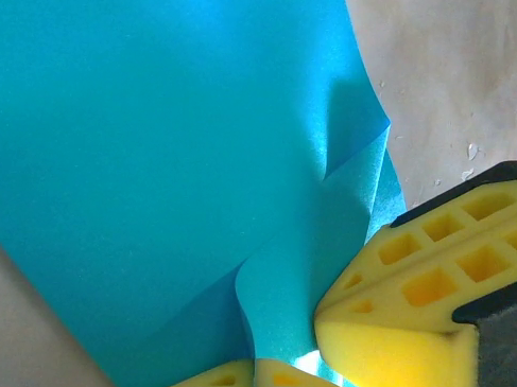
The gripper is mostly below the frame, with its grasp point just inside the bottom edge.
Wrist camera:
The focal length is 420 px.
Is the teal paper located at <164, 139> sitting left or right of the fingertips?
left
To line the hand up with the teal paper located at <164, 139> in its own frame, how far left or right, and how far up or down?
left: 1.7 cm; up: 5.3 cm
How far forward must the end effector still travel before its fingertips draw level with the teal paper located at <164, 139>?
0.7 cm
